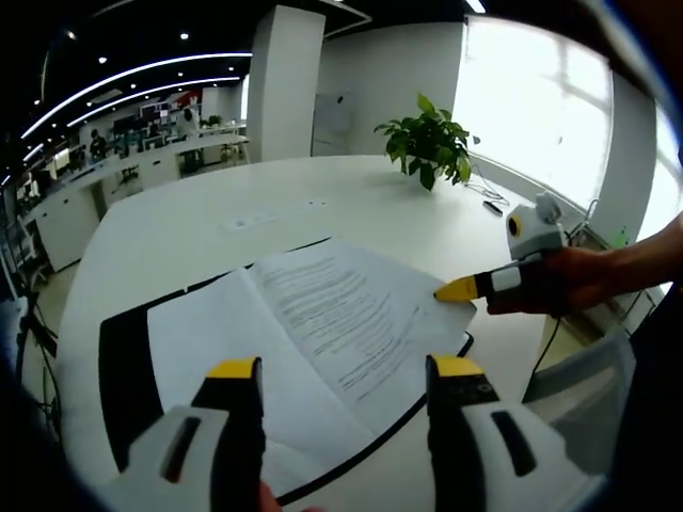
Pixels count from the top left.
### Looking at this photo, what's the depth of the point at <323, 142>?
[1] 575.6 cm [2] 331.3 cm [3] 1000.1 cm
2

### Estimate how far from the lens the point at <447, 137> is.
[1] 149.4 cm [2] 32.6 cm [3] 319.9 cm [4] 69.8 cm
4

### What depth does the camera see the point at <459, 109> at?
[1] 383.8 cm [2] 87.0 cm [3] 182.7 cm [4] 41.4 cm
3

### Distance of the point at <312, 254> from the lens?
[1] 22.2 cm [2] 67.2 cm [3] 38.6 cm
3

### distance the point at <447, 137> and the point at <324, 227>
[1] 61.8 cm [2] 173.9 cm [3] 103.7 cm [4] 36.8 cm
1

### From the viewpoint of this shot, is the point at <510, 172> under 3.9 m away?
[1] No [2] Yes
2

